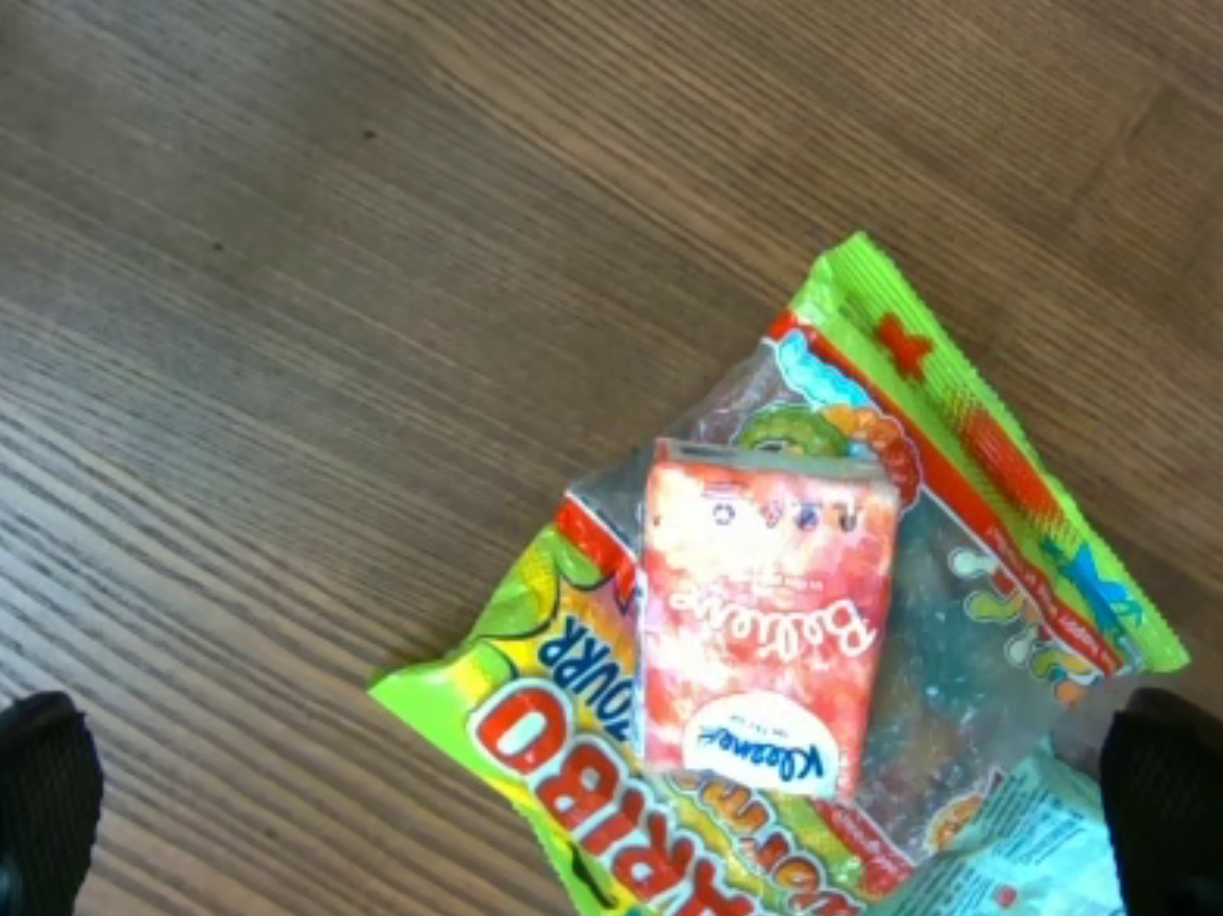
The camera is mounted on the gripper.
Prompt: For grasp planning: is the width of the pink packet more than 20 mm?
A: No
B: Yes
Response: B

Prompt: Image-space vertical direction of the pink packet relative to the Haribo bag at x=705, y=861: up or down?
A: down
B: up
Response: B

